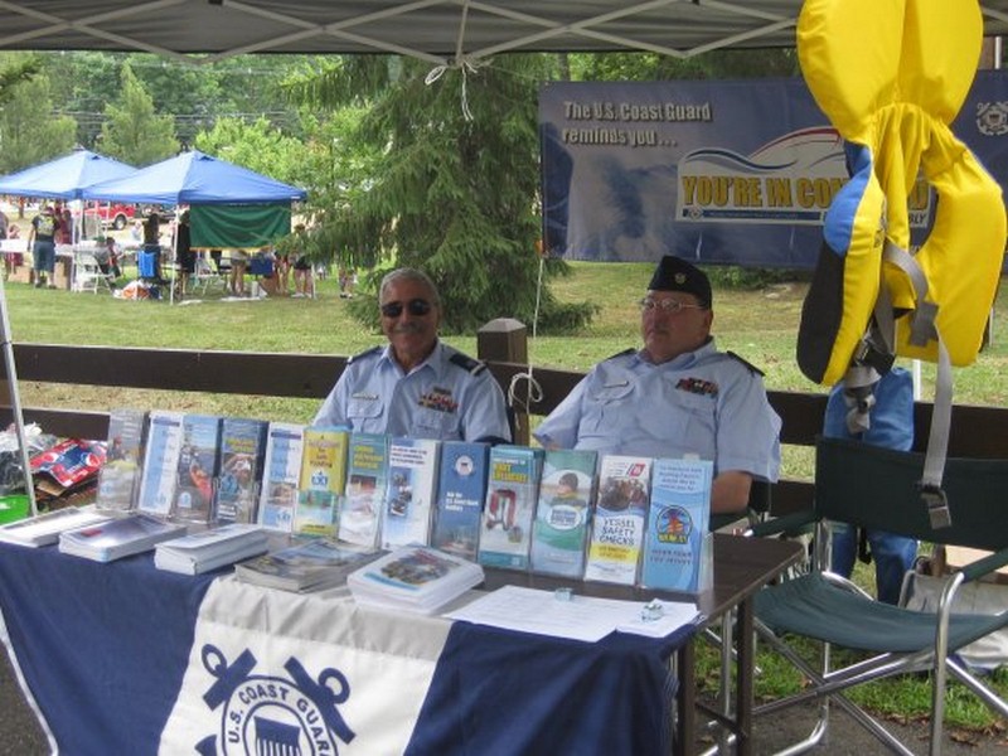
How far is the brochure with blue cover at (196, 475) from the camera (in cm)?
303.7
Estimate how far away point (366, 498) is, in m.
2.818
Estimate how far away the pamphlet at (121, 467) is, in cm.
315.4
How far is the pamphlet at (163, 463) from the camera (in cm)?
310.4
